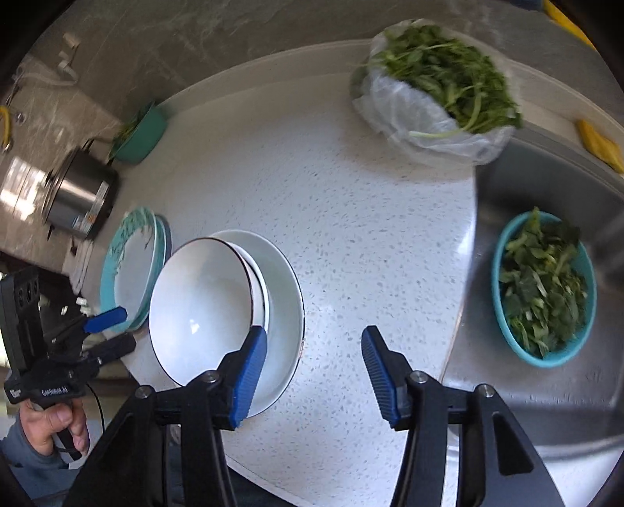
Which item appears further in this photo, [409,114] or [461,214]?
[461,214]

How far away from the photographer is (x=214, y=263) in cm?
18.3

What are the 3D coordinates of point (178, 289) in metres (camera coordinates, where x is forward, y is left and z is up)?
(0.185, 0.118, -0.016)

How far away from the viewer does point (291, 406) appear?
19.7cm

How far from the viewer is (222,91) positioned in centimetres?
38.7

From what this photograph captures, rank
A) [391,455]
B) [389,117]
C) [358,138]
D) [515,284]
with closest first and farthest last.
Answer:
[391,455]
[389,117]
[358,138]
[515,284]

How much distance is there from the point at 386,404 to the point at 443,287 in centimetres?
14.4

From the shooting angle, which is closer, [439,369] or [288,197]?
[439,369]

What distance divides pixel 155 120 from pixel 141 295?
18.60 inches

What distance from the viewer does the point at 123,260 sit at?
0.333 meters

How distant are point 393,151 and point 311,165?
98mm

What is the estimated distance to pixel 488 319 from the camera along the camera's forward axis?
13.04 inches

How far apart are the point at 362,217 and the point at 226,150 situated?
0.258 m

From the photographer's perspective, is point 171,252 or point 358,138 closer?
point 358,138

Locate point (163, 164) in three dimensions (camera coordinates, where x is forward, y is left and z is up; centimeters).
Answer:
(40.4, 32.4, 23.3)

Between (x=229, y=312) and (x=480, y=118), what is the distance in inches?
11.88

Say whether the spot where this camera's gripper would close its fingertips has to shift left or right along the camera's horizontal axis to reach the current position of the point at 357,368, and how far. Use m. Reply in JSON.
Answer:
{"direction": "right", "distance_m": 0.038}

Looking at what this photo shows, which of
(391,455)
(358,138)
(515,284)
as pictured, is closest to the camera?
(391,455)

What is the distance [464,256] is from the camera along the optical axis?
181 mm

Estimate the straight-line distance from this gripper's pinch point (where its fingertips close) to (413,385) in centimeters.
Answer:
6.9

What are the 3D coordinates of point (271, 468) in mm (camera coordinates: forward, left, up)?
(182, 42, -204)

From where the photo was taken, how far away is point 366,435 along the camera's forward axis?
6.62 inches

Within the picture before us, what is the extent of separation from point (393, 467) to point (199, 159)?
1.648 ft

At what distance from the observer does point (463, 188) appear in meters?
0.195

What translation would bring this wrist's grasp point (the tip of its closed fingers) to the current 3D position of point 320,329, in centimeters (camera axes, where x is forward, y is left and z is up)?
(7.9, -0.6, -1.5)

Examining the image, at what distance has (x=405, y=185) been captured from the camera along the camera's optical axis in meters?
0.217

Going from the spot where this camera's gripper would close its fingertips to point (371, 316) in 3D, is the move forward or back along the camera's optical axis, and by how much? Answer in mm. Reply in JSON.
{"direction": "forward", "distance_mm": 68}
